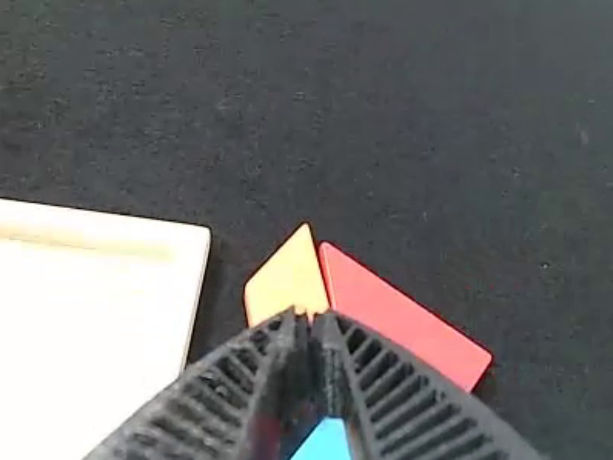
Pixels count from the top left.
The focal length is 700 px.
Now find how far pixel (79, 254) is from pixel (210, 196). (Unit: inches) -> 1.8 in
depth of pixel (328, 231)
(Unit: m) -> 0.244 m
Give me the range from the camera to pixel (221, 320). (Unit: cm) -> 21.9 cm
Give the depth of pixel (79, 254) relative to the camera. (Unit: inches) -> 8.9 in
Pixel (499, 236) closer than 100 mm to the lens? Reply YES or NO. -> NO
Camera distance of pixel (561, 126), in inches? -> 11.6 in
